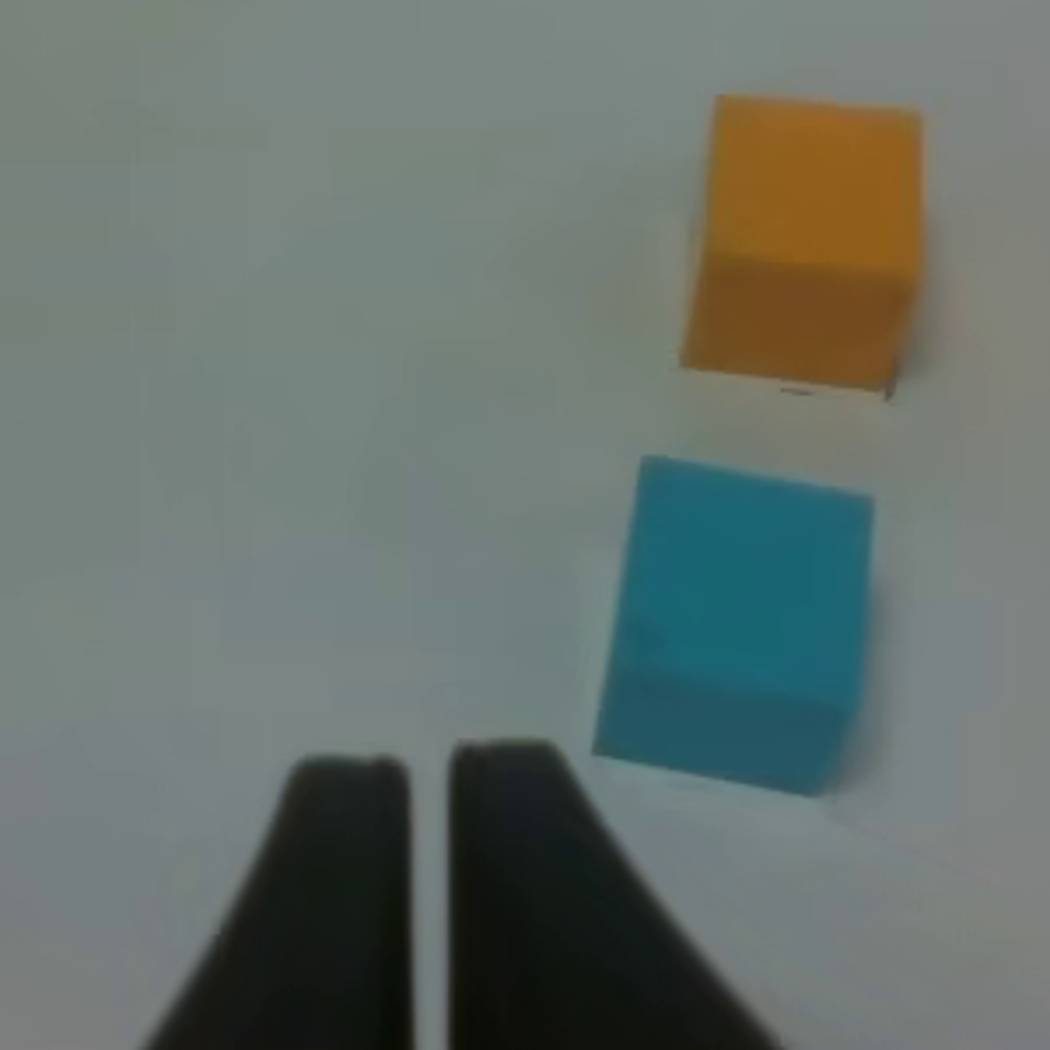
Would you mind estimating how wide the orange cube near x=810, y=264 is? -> It measures about 0.040 m.
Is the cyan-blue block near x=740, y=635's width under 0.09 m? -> yes
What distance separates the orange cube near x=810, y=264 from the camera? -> I'd estimate 0.392 m.
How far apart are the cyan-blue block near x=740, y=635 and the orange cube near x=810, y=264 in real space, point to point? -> I'd say 0.079 m.
